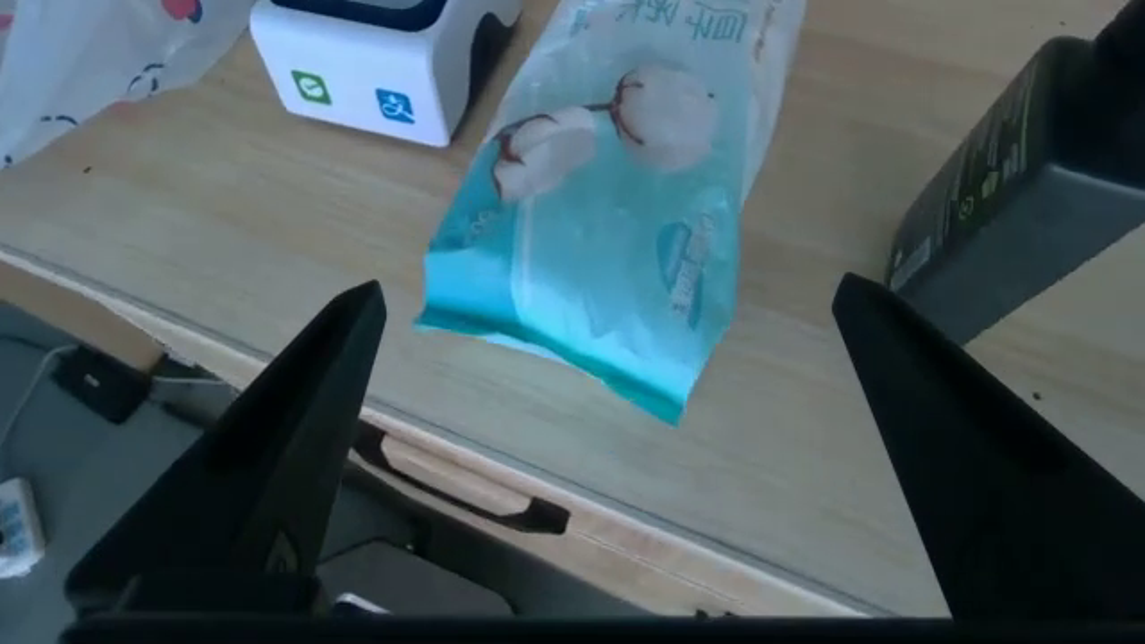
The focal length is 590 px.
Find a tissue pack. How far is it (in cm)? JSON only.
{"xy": [609, 197], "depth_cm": 19.7}
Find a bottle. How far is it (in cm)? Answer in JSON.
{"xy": [1020, 197], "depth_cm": 16.9}
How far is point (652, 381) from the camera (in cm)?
19.2
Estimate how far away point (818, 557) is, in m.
0.23
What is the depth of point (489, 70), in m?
0.31
